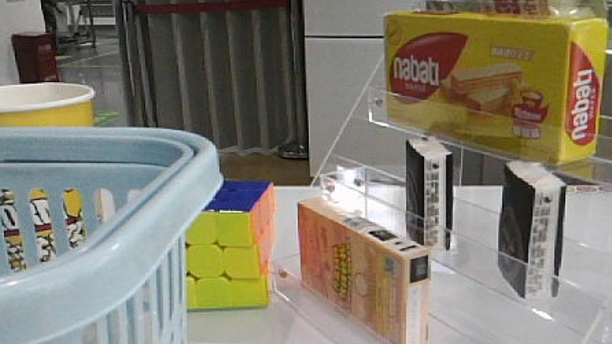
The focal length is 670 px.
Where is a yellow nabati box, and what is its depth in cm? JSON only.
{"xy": [491, 63], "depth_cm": 47.2}
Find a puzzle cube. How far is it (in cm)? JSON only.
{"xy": [228, 241], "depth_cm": 55.1}
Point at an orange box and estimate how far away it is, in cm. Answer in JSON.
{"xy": [364, 276], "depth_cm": 51.2}
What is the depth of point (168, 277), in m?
0.329
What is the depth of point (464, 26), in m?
0.487
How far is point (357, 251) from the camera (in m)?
0.512
